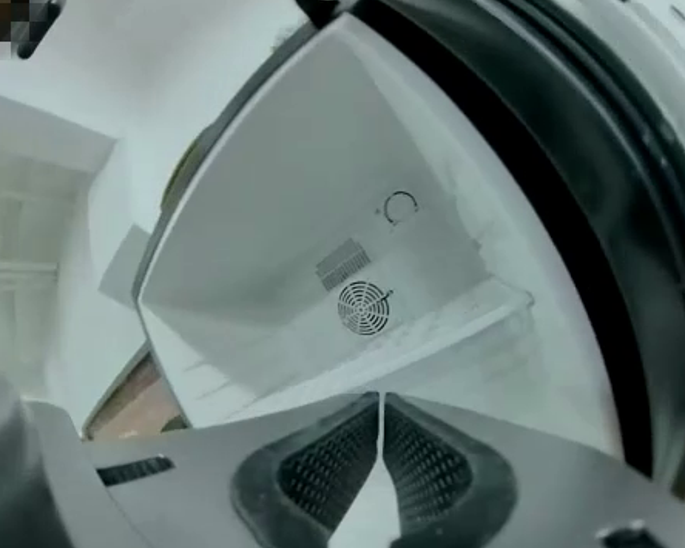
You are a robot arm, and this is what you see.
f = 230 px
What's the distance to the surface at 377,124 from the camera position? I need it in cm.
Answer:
roughly 16.8 centimeters
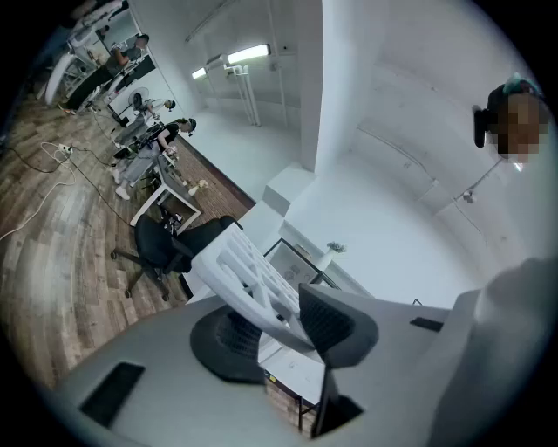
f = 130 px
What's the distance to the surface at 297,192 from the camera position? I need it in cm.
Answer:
roughly 138.7 centimeters
